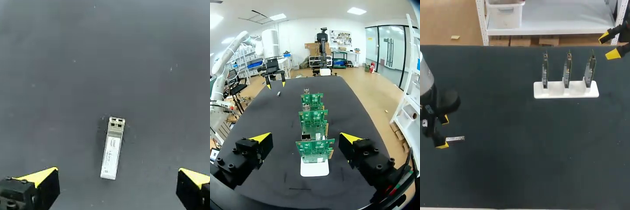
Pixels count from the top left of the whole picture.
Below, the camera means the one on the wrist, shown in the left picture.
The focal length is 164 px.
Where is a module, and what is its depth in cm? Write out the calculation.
Position in the image: (111, 146)
Edge pixels: (107, 178), (117, 117)
Apparent span = √((117 − 107)² + (178 − 117)²) = 62 px
Physical span ≈ 5.6 cm
Depth = focal length × physical span ÷ apparent span = 164 × 5.6 ÷ 62 = 14.8 cm
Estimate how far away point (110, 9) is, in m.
0.170
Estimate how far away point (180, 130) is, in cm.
15.2
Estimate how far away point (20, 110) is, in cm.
15.3
